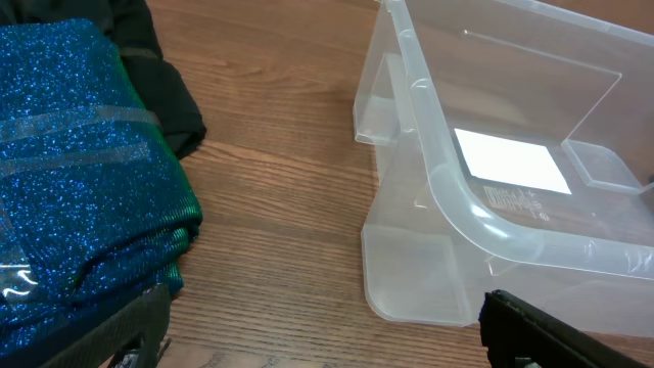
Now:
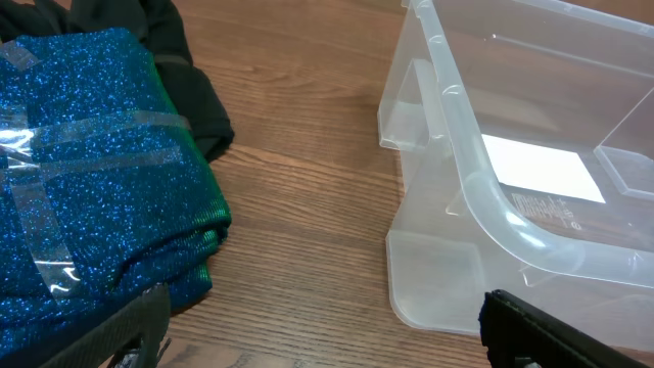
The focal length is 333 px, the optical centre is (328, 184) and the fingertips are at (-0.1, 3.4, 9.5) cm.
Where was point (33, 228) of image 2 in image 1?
out of view
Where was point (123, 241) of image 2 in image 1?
[84, 241]
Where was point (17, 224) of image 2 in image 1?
out of view
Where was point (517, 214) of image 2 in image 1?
[481, 205]
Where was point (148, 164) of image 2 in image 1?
[113, 160]
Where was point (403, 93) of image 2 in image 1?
[376, 88]
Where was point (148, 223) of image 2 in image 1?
[112, 222]
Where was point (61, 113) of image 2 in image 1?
[16, 108]
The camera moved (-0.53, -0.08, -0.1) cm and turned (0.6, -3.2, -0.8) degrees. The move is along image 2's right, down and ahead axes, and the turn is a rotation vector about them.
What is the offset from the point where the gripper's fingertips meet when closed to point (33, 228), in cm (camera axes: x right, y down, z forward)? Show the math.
In image 1: out of view, so can't triangulate
Depth ≈ 16.0 cm
Right of the camera ≈ -14.4 cm
Down from the camera ≈ 2.1 cm
Offset = (right, down, depth) - fingertips = (-14.4, 2.1, 16.0) - (-0.1, 3.4, 9.5) = (-14.3, -1.3, 6.5) cm
Is that point where the fingertips would close? no
